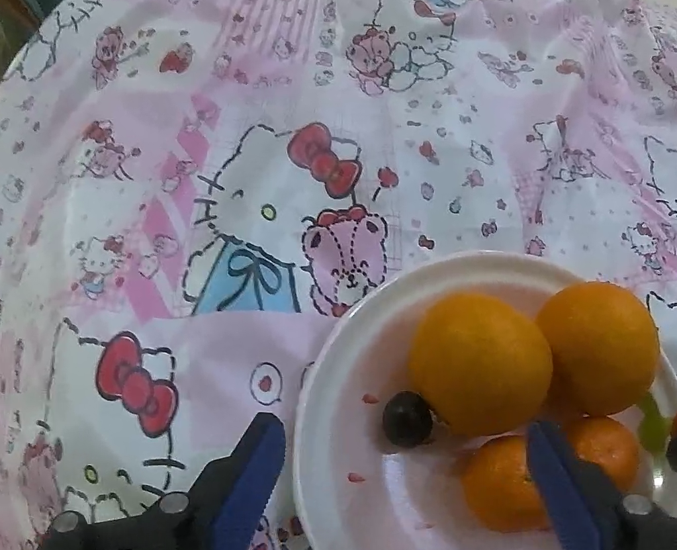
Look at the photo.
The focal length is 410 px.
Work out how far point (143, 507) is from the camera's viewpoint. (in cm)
approximately 13 cm
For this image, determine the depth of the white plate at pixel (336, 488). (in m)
approximately 0.15 m
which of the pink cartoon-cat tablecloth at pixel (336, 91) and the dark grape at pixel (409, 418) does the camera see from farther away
the pink cartoon-cat tablecloth
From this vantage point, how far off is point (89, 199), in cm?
approximately 20 cm
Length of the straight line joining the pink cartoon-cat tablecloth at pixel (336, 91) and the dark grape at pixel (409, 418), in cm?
approximately 23 cm
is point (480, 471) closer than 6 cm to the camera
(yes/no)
no
